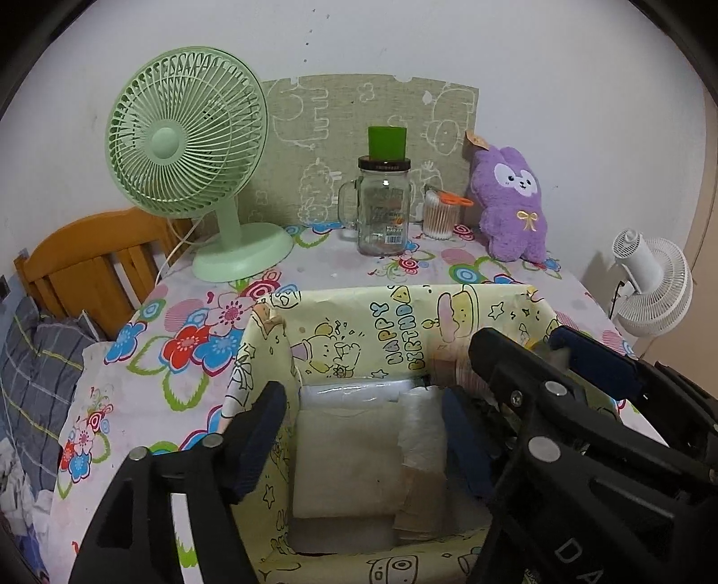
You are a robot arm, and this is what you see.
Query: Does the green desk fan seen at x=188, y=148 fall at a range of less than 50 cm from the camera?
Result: Yes.
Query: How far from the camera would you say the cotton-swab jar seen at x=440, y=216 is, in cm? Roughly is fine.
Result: 42 cm.
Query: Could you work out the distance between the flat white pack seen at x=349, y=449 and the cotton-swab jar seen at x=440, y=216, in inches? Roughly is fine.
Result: 15 in.
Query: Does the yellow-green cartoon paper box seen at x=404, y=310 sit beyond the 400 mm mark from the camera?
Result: No.
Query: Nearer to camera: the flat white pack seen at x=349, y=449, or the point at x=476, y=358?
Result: The point at x=476, y=358.
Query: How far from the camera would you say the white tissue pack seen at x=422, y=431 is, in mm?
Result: 151 mm.
